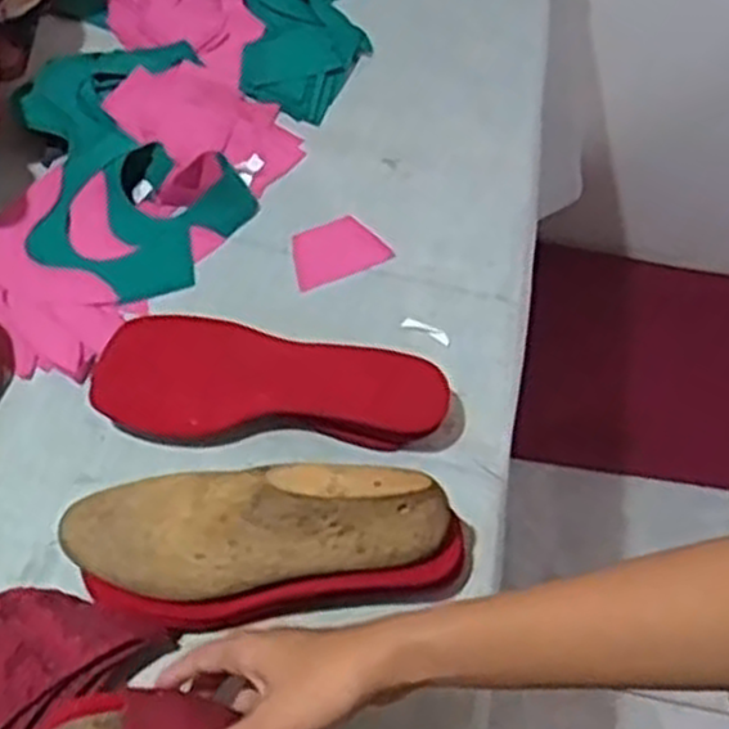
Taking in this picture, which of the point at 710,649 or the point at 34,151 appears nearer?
the point at 710,649

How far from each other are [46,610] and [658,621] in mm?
378

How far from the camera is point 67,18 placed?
2.932ft

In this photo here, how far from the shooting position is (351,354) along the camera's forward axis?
0.69 meters

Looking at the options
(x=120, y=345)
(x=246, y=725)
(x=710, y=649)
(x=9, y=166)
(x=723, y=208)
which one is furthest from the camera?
(x=723, y=208)

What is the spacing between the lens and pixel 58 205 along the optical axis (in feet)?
2.56

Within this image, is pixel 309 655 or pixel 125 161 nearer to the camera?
pixel 309 655

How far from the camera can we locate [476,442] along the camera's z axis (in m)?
0.71

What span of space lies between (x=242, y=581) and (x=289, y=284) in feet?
0.83

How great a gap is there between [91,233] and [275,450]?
0.775 feet

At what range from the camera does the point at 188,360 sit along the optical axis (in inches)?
27.46

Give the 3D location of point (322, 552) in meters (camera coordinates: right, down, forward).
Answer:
(-0.026, 0.111, 0.607)

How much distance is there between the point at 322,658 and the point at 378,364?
23.3cm

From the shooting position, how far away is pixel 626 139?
140.4 centimetres

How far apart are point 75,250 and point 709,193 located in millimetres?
1059

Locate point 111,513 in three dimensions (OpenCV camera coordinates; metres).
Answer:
(-0.160, 0.092, 0.627)

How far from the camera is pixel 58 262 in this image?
770 millimetres

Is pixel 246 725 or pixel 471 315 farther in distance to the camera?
pixel 471 315

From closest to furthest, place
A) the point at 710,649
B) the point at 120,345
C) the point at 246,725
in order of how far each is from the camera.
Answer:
1. the point at 710,649
2. the point at 246,725
3. the point at 120,345

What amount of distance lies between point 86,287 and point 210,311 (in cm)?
9.9

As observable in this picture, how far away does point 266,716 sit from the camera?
50.5cm

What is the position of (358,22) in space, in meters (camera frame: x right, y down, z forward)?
(-0.006, -0.329, 0.913)

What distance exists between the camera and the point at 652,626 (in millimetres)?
435
